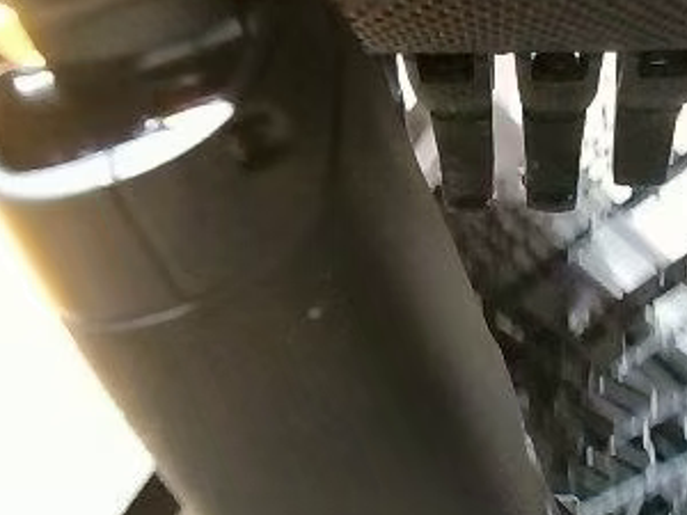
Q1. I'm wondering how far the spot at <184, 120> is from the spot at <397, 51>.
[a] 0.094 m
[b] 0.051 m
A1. b

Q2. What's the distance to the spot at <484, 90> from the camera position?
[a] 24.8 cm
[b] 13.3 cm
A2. b

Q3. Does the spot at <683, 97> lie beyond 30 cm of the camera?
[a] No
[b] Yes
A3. a

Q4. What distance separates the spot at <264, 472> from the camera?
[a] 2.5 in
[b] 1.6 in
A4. a

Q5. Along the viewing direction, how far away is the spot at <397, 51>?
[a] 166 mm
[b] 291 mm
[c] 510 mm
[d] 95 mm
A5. d

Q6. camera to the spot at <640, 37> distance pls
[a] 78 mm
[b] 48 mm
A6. a

